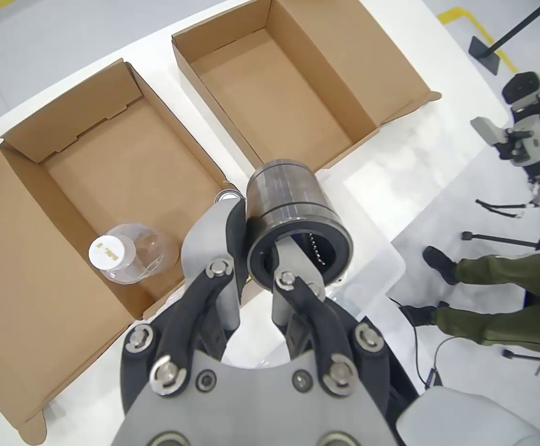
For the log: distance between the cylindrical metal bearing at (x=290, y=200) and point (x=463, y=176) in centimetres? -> about 189.1cm
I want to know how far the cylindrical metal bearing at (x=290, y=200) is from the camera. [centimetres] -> about 11.9cm
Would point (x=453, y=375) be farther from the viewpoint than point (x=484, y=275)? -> yes
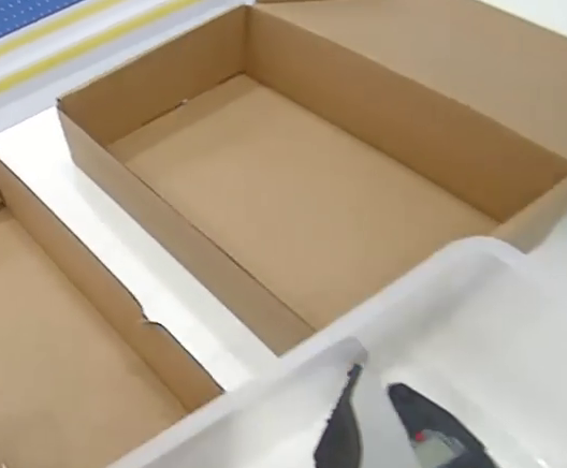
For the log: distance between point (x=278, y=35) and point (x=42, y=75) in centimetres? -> about 196.6cm
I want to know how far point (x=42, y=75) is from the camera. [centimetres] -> about 215.2cm
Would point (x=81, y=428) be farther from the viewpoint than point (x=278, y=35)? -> no
